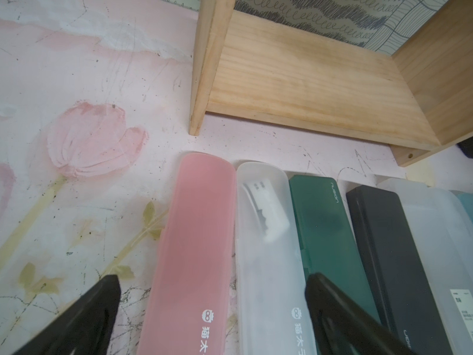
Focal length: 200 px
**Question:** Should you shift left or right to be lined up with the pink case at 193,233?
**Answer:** left

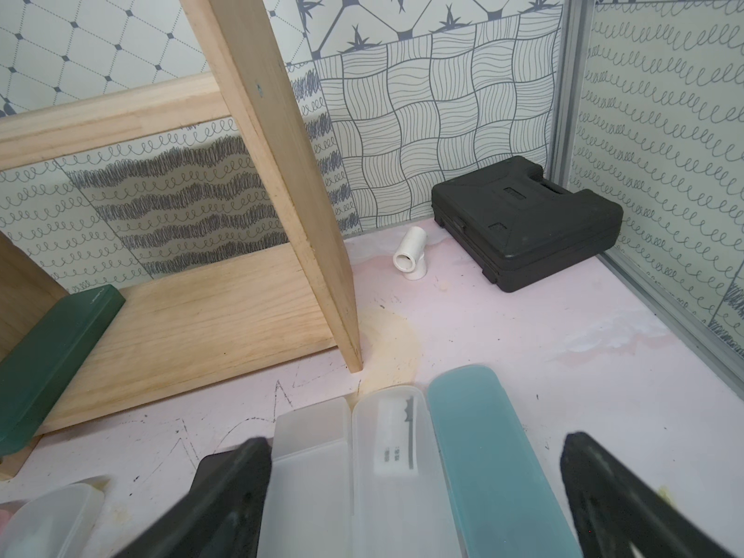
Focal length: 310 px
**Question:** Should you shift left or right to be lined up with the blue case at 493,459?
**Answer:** right

